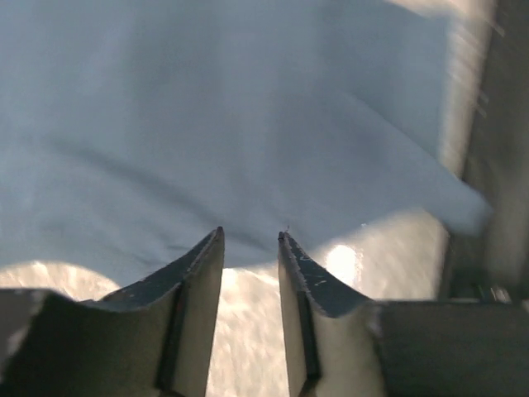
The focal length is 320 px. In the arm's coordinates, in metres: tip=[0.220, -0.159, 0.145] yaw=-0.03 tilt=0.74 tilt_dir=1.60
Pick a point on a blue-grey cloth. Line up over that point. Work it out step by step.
Blue-grey cloth: at (162, 121)
Spot straight below the gripper: (265, 198)
Error right in the picture: about -0.090 m
Error up in the picture: about 0.064 m
Picture right, in the arm's axes = (cos(yaw), sin(yaw)) = (cos(-0.03), sin(-0.03)) = (1.000, -0.030)
Picture up, in the arm's axes = (-sin(yaw), cos(yaw)) = (0.030, 1.000)
Move = error right * picture right + error up * picture up = -0.090 * (1.000, -0.030) + 0.064 * (0.030, 1.000) = (-0.088, 0.067) m
Target = tip + move = (0.220, -0.159) + (-0.088, 0.067) = (0.132, -0.092) m
Length of the move = sqrt((-0.088)^2 + 0.067^2) = 0.111 m
Lined up to begin with (within 0.02 m)? 0.111 >= 0.02, so no
